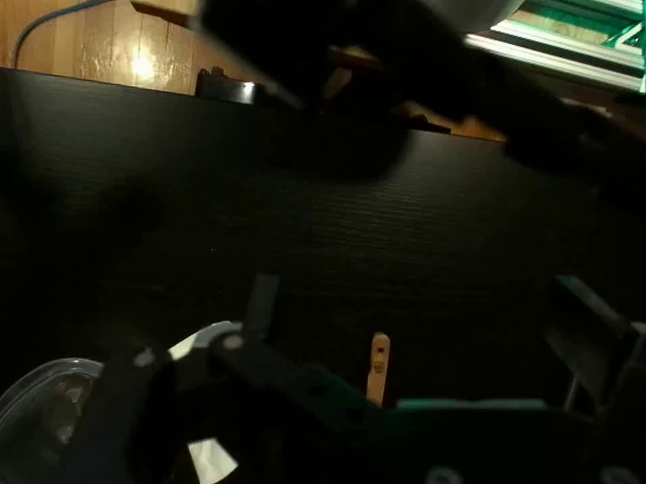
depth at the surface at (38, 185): 54.2 cm
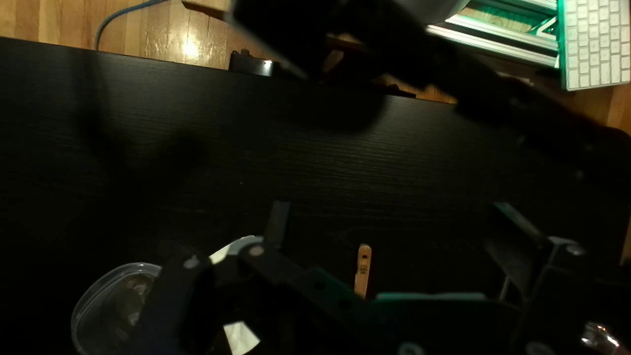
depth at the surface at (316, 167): 59.5 cm
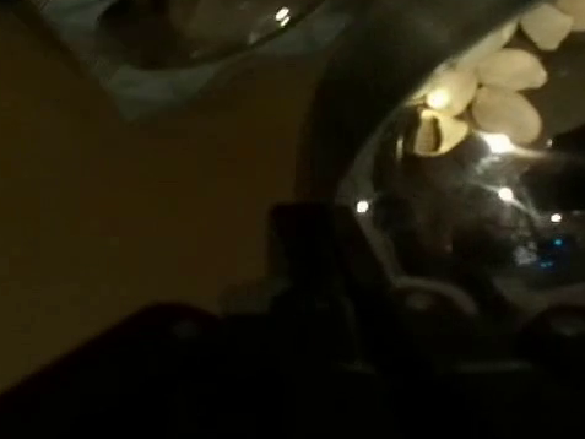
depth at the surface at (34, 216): 42.8 cm
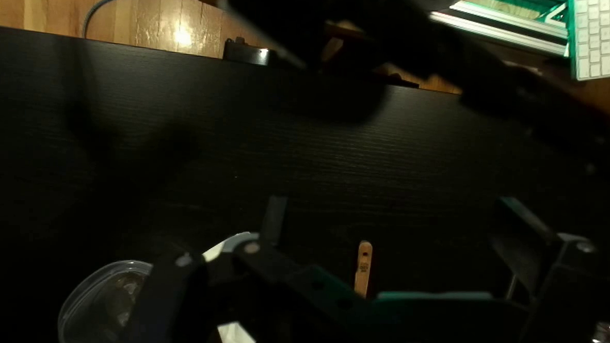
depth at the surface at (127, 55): 54.7 cm
